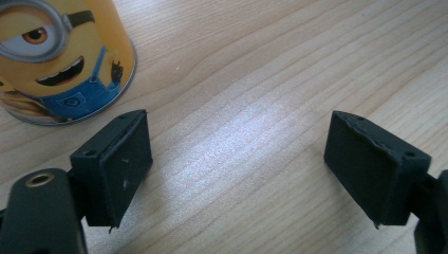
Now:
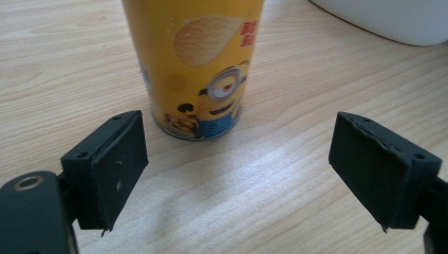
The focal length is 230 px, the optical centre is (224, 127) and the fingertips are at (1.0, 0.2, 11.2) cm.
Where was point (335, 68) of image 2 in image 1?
out of view
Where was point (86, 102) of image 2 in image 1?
out of view
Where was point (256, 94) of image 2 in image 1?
[159, 45]
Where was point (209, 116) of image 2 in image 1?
[48, 89]
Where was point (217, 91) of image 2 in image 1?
[11, 44]
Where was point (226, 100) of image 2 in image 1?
[56, 58]
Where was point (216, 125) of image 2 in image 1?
[76, 100]
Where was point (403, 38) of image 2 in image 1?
out of view
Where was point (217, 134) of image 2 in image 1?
[92, 112]
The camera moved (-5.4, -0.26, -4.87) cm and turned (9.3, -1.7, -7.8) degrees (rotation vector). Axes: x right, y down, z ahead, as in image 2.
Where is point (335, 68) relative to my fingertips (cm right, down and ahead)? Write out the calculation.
Match in image 1: out of view, so can't triangulate
Depth ≈ 21.0 cm
Right of the camera = (x − centre x) × depth / focal length = (335 − 224) × 21.0 / 230 = 10.1 cm
Down from the camera = (y − centre y) × depth / focal length = (68 − 127) × 21.0 / 230 = -5.4 cm
From the fingertips = (right, down, depth) − fingertips = (10.1, -5.4, 21.0) − (1.0, 0.2, 11.2) = (9.1, -5.6, 9.8) cm
Between the fingers? no
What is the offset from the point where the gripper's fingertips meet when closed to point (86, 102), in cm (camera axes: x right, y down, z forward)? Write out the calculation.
Match in image 1: out of view, so can't triangulate
Depth ≈ 17.0 cm
Right of the camera = (x − centre x) × depth / focal length = (86 − 224) × 17.0 / 230 = -10.2 cm
Down from the camera = (y − centre y) × depth / focal length = (102 − 127) × 17.0 / 230 = -1.8 cm
From the fingertips = (right, down, depth) − fingertips = (-10.2, -1.8, 17.0) − (1.0, 0.2, 11.2) = (-11.2, -2.0, 5.8) cm
Between the fingers? no
